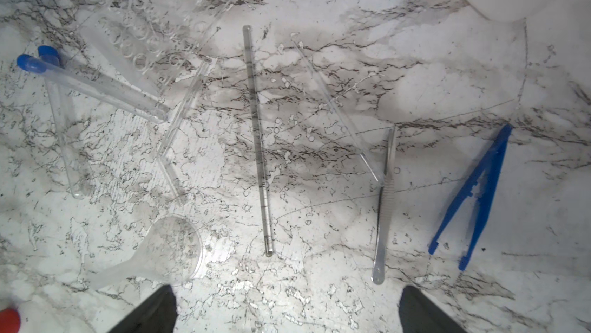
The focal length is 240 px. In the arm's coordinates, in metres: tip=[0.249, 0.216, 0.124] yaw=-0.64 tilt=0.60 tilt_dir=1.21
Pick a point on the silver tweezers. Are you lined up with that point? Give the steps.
Silver tweezers: pixel (386, 200)
Spot straight below the gripper: (309, 242)
Offset right in the image ≈ 0.064 m
Offset up in the image ≈ 0.034 m
Image right, in the arm's axes = (cos(yaw), sin(yaw)) = (cos(-0.64), sin(-0.64)) = (0.802, -0.597)
Image up, in the arm's axes = (-sin(yaw), cos(yaw)) = (0.597, 0.802)
Move = offset right * image right + offset up * image up = 0.064 * (0.802, -0.597) + 0.034 * (0.597, 0.802) = (0.072, -0.011) m
Goal = tip + move = (0.249, 0.216) + (0.072, -0.011) = (0.321, 0.205) m
Length of the move = sqrt(0.072^2 + (-0.011)^2) = 0.073 m
Lined up (within 0.02 m)? 0.073 >= 0.02, so no
